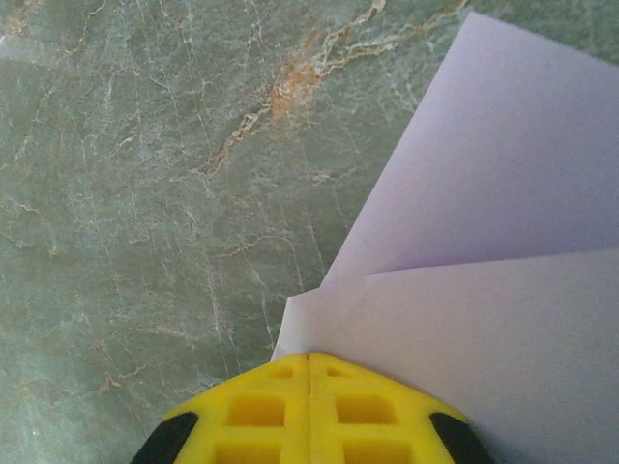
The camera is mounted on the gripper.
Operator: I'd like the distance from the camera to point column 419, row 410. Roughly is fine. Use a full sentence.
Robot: In this image, the depth of point column 419, row 410 is roughly 6 centimeters.
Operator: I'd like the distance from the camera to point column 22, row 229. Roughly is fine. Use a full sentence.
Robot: In this image, the depth of point column 22, row 229 is roughly 20 centimeters.
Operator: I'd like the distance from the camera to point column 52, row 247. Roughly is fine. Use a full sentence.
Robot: In this image, the depth of point column 52, row 247 is roughly 18 centimeters.
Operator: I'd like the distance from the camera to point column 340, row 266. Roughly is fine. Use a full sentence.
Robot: In this image, the depth of point column 340, row 266 is roughly 8 centimeters.
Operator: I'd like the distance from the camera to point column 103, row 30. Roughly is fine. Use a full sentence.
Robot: In this image, the depth of point column 103, row 30 is roughly 13 centimeters.
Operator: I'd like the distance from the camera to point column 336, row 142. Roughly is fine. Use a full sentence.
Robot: In this image, the depth of point column 336, row 142 is roughly 8 centimeters.
